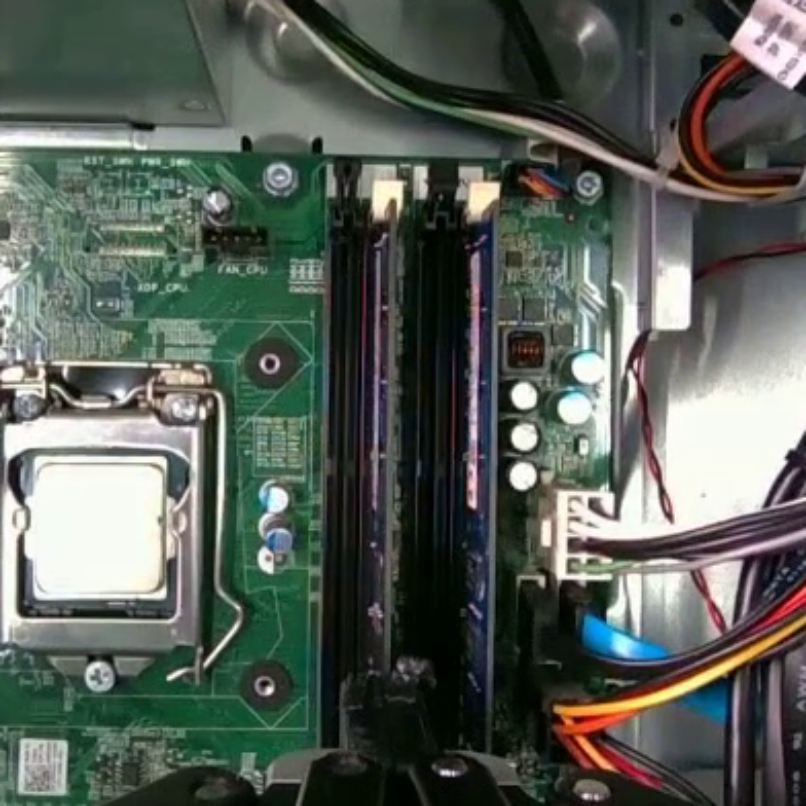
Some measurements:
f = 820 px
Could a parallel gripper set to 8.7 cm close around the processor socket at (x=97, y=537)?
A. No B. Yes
B. Yes
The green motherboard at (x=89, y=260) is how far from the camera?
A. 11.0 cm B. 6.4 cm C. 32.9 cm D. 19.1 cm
D. 19.1 cm
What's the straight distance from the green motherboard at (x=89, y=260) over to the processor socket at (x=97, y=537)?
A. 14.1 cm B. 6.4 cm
B. 6.4 cm
